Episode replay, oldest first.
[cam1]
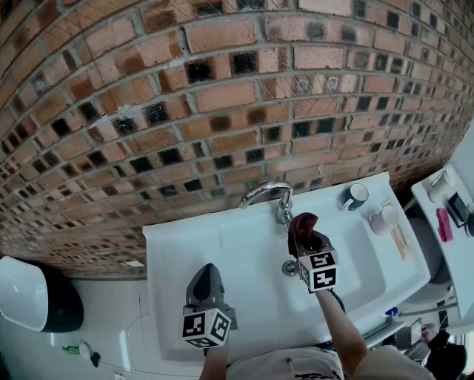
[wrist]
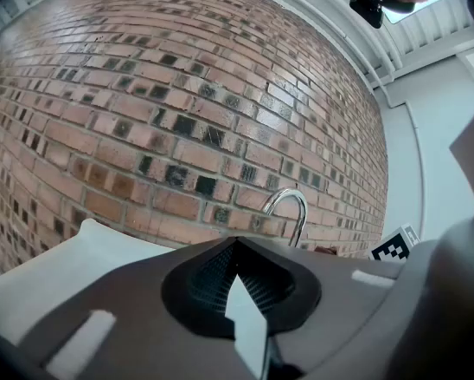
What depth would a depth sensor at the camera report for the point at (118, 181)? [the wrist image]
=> 9.2 inches.
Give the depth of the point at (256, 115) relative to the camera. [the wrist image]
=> 13.5 inches, roughly.
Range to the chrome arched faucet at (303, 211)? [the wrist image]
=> Approximately 12.3 inches.
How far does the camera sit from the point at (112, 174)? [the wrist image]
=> Roughly 8.9 inches from the viewpoint.
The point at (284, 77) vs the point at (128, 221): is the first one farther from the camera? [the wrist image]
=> Yes.
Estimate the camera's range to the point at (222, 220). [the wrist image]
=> The depth is 12.8 inches.
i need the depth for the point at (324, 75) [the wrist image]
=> Roughly 18.4 inches.
